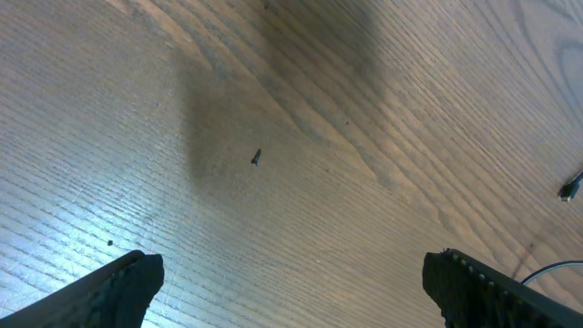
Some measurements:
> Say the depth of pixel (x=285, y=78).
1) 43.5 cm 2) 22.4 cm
2
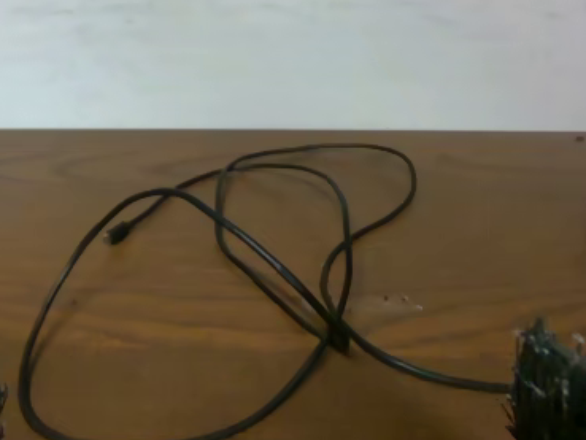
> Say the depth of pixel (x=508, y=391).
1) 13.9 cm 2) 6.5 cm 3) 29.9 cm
3
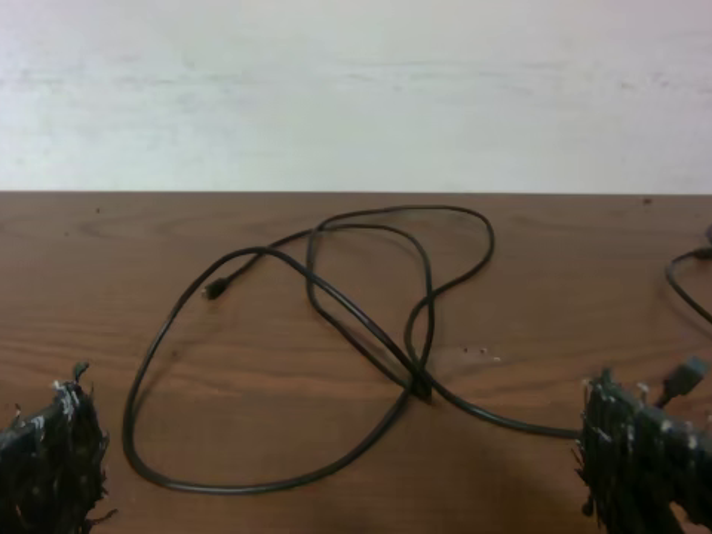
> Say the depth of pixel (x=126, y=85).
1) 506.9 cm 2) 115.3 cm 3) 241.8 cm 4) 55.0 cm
4
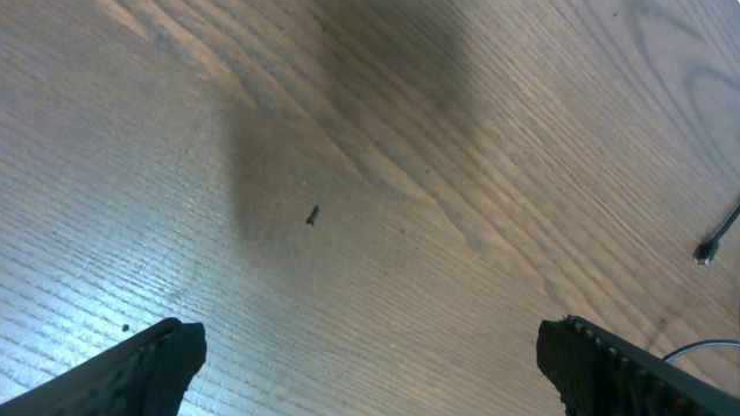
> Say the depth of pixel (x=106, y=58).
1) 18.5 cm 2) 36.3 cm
1
